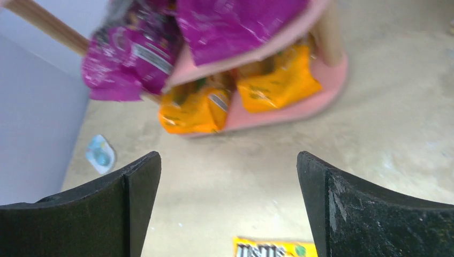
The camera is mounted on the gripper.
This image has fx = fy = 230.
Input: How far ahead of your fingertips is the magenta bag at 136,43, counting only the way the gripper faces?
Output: About 162 millimetres.
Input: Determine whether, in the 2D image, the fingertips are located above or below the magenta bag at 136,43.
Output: Below.
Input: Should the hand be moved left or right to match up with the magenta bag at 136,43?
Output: Left.
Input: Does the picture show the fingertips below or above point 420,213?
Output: Above.
